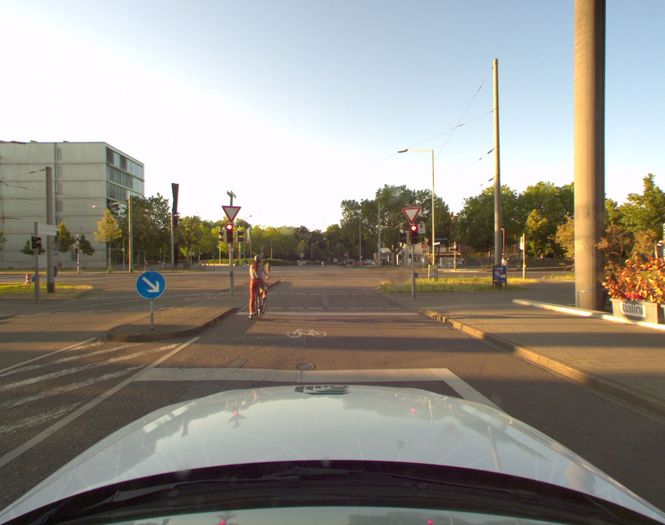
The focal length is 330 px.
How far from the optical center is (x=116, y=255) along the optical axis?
70594 mm

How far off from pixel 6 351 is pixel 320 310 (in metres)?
7.44

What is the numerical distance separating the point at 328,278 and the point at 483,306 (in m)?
17.1

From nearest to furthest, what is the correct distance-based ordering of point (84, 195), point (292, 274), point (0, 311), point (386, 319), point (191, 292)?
point (386, 319) < point (0, 311) < point (191, 292) < point (292, 274) < point (84, 195)

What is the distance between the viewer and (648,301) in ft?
24.5

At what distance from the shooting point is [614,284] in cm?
802

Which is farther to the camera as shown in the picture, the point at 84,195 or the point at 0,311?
the point at 84,195

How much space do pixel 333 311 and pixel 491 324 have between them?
452 centimetres

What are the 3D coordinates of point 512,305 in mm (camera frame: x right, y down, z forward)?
(5745, 1350, 10816)

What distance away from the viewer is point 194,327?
709 centimetres

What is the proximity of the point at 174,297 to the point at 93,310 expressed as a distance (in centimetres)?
338

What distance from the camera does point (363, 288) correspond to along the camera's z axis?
769 inches

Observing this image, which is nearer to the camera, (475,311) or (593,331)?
(593,331)

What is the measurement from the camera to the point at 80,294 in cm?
1612

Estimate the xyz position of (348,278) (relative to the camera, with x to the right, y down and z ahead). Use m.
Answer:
(1.25, 1.31, 27.83)

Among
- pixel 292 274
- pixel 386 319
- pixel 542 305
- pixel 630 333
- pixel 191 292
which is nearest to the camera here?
pixel 630 333

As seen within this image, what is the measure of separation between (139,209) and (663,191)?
70.0 metres

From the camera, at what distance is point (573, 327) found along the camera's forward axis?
23.3 ft

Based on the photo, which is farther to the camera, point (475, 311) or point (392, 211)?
point (392, 211)

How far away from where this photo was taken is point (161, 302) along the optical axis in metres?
12.8

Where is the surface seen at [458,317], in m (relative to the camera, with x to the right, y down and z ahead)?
(3.26, 1.41, 8.75)

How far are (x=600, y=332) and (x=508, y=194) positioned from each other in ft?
236

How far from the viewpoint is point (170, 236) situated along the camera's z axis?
195 ft
